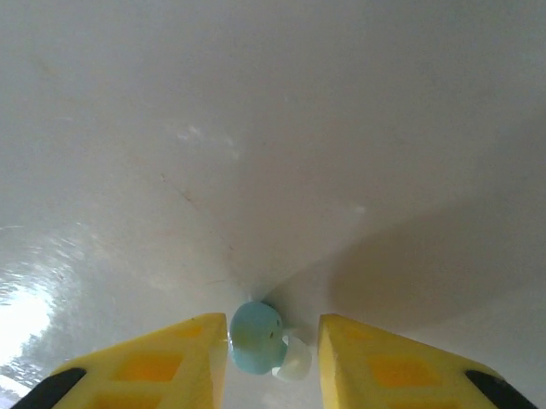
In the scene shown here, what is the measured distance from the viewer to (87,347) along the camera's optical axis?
15.6cm

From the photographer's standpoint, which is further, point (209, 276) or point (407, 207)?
point (209, 276)

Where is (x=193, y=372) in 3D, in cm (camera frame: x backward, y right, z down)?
(-6.3, -1.4, 2.9)

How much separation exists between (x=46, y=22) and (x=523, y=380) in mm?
137

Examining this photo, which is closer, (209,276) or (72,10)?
(72,10)

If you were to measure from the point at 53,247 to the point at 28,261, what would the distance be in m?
0.02

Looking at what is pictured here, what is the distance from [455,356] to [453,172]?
0.03 meters

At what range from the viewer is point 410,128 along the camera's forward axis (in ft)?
0.21

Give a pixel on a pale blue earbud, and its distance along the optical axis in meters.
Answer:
(255, 338), 0.092 meters

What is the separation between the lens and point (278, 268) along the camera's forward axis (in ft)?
0.31

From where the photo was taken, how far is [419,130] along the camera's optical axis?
6.5 cm

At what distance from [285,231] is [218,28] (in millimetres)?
46

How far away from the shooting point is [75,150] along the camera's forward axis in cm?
9.3

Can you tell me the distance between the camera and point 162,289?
4.53 inches

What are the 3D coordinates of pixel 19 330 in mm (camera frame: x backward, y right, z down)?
(-170, -120, 60)

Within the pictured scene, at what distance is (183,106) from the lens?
0.250 ft

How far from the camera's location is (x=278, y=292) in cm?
9.9

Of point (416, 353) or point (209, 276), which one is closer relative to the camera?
point (416, 353)
